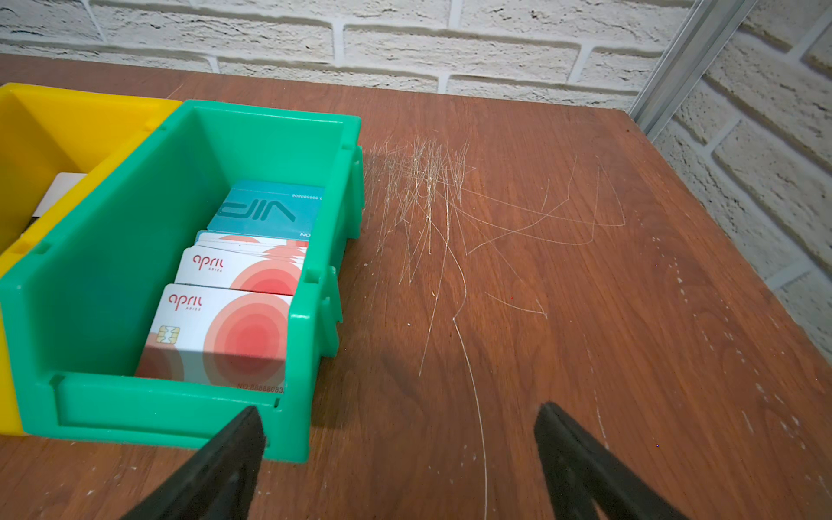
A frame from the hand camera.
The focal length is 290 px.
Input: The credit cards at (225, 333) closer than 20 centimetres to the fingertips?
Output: Yes
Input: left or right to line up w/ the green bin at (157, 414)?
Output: Left
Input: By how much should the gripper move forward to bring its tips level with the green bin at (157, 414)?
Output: 0.5 inches
